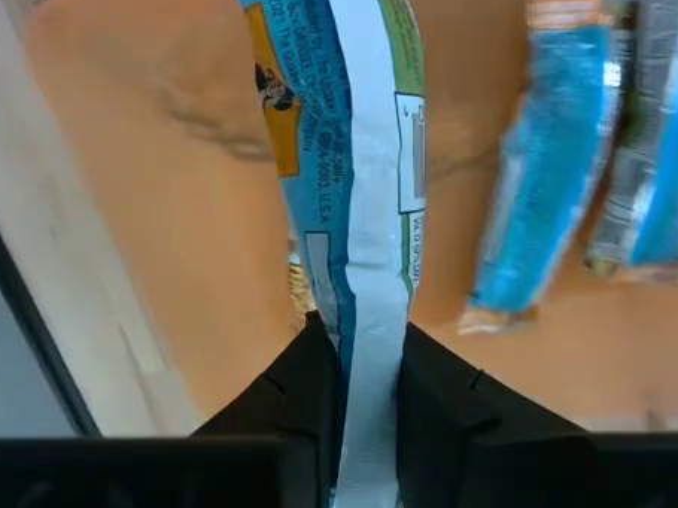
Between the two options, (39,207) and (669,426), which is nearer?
(669,426)

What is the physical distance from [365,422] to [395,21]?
67mm

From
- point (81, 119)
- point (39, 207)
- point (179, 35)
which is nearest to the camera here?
point (179, 35)

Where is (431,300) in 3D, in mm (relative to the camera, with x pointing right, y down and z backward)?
(43, 21, -228)

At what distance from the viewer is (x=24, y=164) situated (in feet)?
0.836

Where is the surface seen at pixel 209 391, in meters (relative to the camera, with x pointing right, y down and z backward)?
(-0.073, 0.077, -0.271)

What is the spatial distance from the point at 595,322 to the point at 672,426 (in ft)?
0.201

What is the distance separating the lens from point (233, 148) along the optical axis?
0.737 ft

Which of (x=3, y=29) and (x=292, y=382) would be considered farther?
(x=3, y=29)

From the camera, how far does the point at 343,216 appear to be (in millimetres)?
80

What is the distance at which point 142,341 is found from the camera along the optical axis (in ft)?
0.917

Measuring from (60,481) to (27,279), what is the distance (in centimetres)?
30.0

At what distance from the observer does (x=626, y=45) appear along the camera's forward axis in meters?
0.166

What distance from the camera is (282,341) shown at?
24.6 centimetres

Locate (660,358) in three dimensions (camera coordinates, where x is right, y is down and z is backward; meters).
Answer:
(0.136, 0.044, -0.208)

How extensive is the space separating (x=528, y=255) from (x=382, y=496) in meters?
0.131

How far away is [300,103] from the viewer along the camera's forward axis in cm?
8.1

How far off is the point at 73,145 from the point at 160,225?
61 mm

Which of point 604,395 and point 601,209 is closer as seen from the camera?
point 601,209

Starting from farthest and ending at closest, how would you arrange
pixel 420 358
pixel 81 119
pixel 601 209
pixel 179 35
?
1. pixel 81 119
2. pixel 179 35
3. pixel 601 209
4. pixel 420 358

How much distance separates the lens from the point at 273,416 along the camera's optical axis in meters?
0.062

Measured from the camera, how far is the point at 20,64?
236 millimetres

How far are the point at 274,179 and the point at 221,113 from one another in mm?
39
